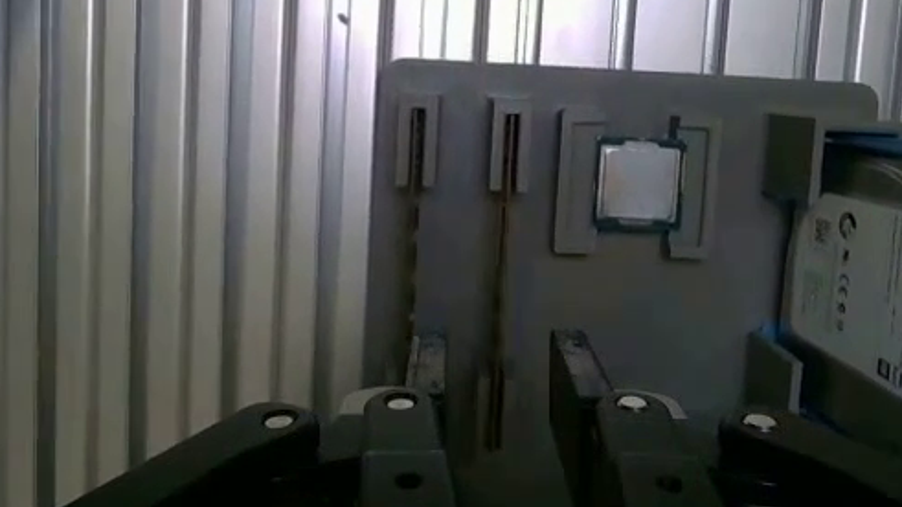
1. What's the minimum gripper opening that fits around the small silver processor?
3.3 cm.
2. Estimate the true distance between the grey holder at (x=447, y=256) and the ram at (x=500, y=302).
2.9 cm.
3. Please tell me the depth of the grey holder as seen from the camera.
30.0 cm.
